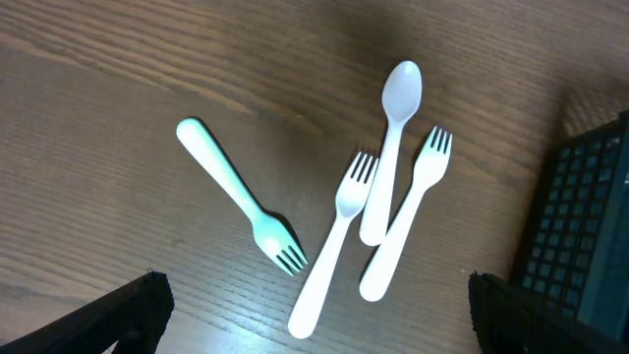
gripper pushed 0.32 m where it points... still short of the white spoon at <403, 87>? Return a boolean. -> false
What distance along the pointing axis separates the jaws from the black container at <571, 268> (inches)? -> 3.7 in
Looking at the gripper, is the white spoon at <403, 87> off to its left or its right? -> right
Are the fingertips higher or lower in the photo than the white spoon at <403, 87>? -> lower
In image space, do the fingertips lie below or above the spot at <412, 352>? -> above
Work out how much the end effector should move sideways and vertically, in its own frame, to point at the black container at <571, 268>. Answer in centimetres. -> 17.2 cm to the right; 7.6 cm down
